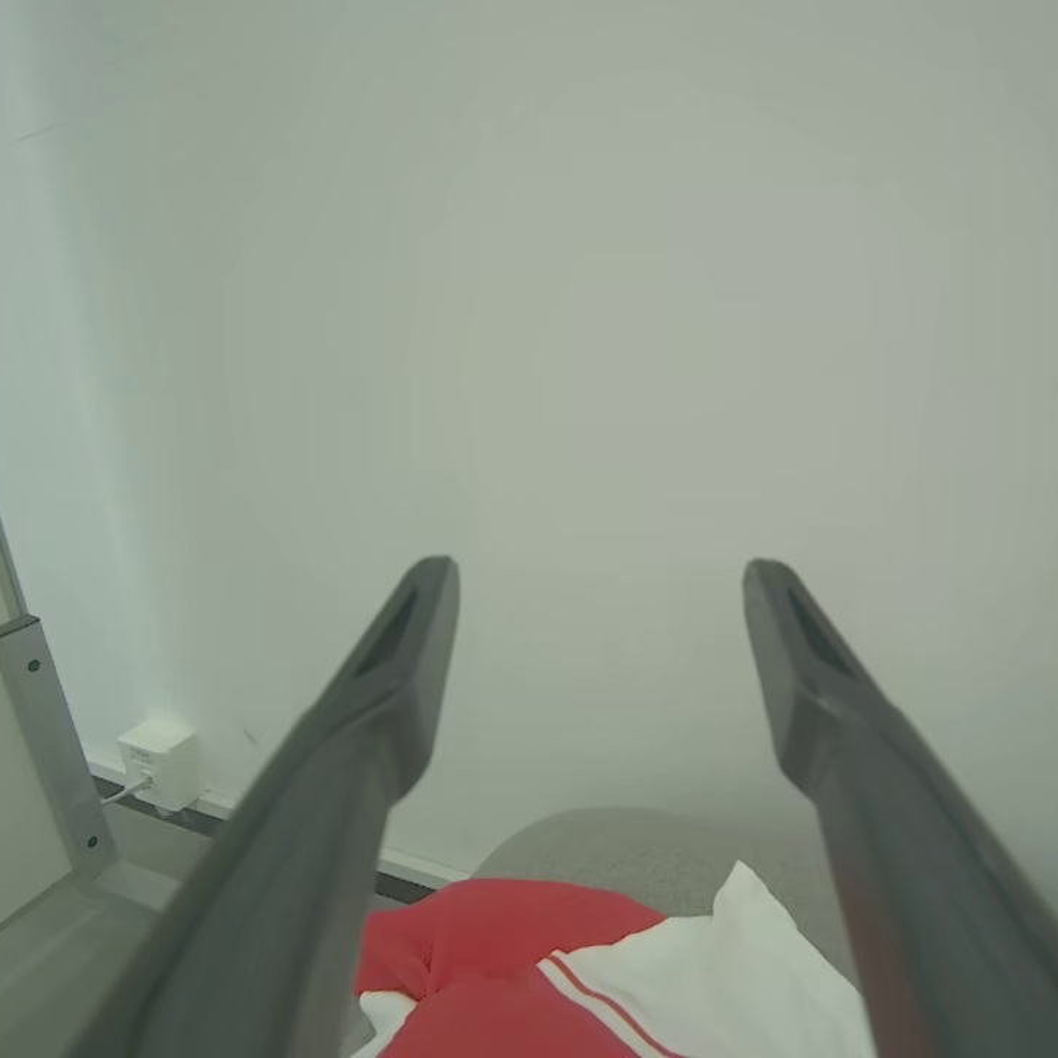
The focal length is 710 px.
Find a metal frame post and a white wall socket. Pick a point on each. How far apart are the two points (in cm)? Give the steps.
Metal frame post: at (50, 742), depth ≈ 70.6 cm
White wall socket: at (159, 766), depth ≈ 83.4 cm
Offset across the image ≈ 7.1 cm
Depth offset = 83.4 - 70.6 = 12.8 cm
Straight-line distance = √(offset across the image² + depth offset²) = √(7.1² + 12.8²) = 14.6 cm
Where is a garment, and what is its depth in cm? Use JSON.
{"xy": [573, 977], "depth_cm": 31.2}
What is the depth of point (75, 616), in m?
0.83
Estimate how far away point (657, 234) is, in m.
0.49
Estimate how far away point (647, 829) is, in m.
0.45
